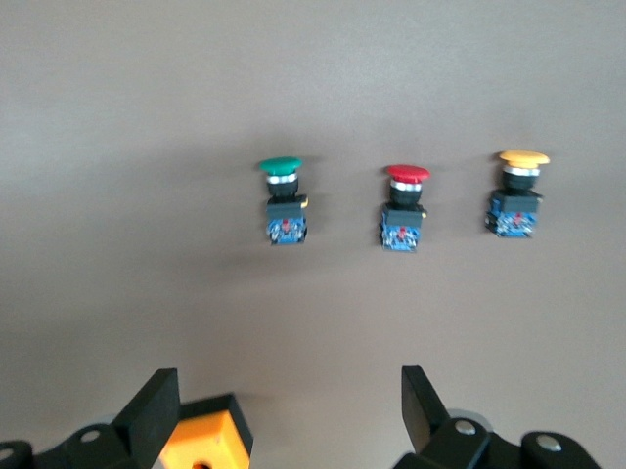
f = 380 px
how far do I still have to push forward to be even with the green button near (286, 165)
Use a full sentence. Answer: In the gripper's forward direction, the gap from the tips to the green button near (286, 165) measures 18.2 centimetres.
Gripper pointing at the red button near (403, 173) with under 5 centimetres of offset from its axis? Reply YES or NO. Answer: NO.
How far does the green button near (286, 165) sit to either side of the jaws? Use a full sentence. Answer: With respect to the gripper tips, the lateral displacement of the green button near (286, 165) is 1.3 centimetres left.
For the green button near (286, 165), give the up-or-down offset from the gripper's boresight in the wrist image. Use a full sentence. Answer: In the wrist camera image, the vertical offset of the green button near (286, 165) from the gripper's pointing line is 10.1 centimetres up.
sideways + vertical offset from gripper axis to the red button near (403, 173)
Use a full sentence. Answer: Aligning the claw with the red button near (403, 173) in gripper coordinates takes 9.0 centimetres right and 9.5 centimetres up.
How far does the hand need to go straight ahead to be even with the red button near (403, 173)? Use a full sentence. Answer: Along the gripper's pointing direction, the red button near (403, 173) lies ahead of the fingertips by 18.1 centimetres.
